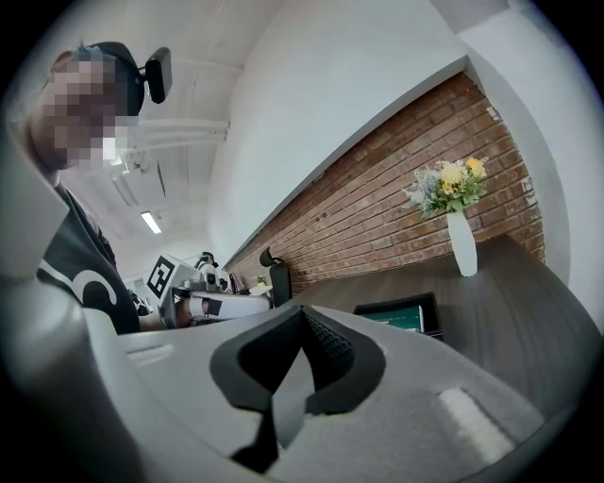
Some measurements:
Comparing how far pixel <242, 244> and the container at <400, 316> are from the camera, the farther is pixel <242, 244>.
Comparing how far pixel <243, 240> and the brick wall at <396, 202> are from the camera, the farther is pixel <243, 240>.
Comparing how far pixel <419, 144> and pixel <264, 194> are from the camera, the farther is pixel <264, 194>.
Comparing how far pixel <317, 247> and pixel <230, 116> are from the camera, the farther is pixel <230, 116>.
